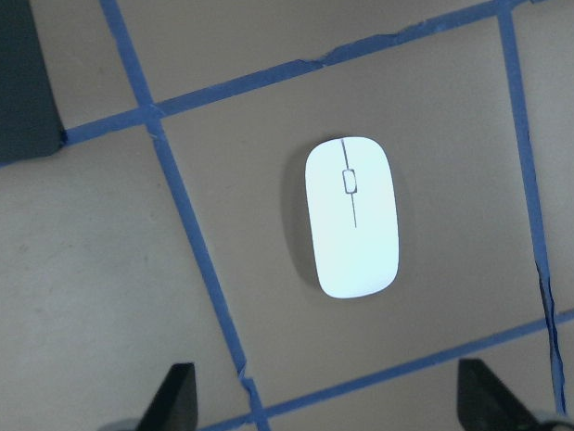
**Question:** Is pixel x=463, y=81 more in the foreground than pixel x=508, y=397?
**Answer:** no

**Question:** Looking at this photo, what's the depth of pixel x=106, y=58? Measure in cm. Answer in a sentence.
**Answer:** Pixel x=106, y=58 lies at roughly 26.9 cm from the camera.

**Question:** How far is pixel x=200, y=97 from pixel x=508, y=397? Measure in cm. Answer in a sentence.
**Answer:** The distance separating pixel x=200, y=97 and pixel x=508, y=397 is roughly 23.6 cm.

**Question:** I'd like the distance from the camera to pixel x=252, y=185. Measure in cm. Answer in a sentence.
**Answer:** From the look of it, pixel x=252, y=185 is 29.5 cm from the camera.

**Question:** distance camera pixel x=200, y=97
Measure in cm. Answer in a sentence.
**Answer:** The range from the camera to pixel x=200, y=97 is 27.8 cm.

